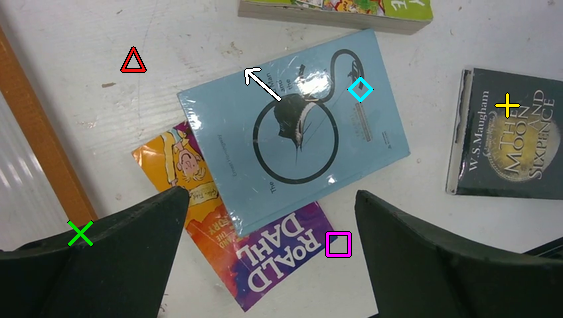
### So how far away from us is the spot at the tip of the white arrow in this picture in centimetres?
27.1cm

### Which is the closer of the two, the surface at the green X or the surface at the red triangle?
The surface at the green X

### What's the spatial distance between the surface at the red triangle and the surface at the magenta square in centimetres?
29.6cm

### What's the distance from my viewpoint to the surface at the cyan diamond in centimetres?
30.6cm

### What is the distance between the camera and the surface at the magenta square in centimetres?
34.1cm

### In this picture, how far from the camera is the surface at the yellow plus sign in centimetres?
34.1cm

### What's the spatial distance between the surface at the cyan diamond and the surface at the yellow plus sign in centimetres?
19.2cm

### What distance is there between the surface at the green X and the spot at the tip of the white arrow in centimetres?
21.7cm

